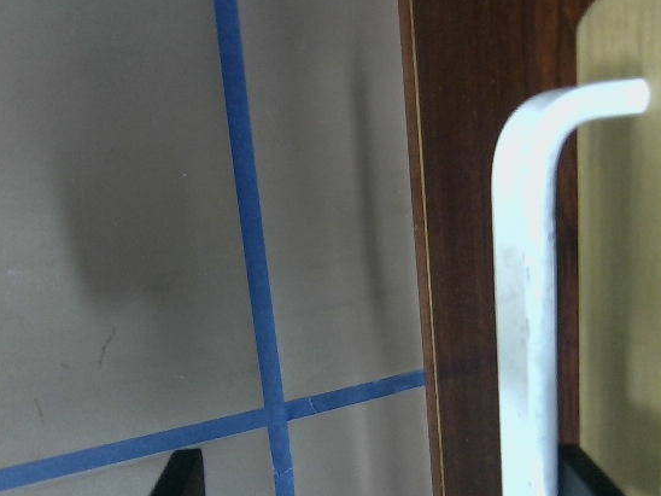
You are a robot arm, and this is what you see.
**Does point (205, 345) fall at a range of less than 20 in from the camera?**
yes

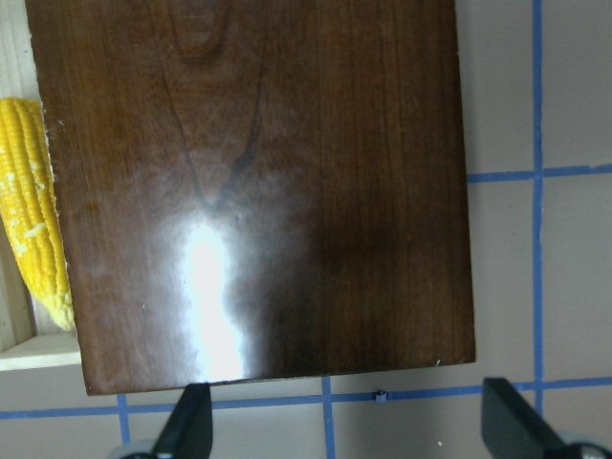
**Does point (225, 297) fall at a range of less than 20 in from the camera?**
yes

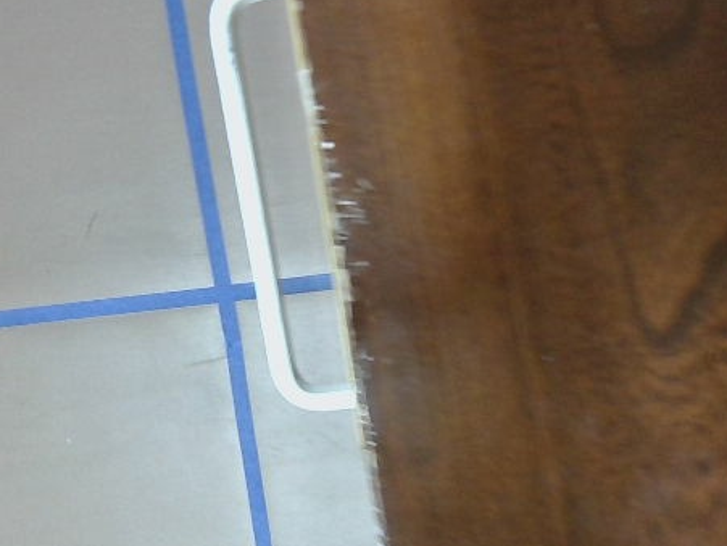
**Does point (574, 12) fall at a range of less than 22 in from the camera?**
yes

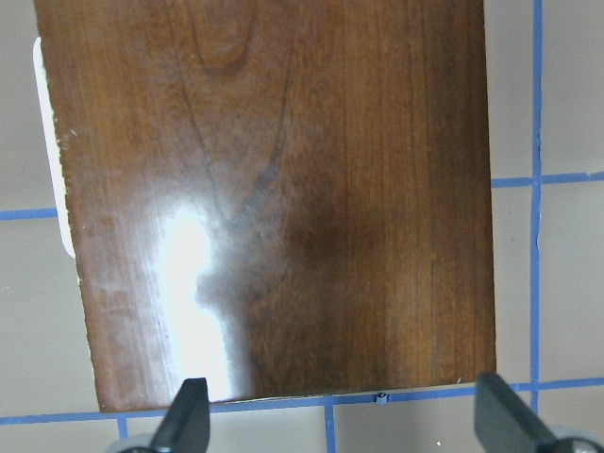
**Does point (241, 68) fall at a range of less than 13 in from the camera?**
yes

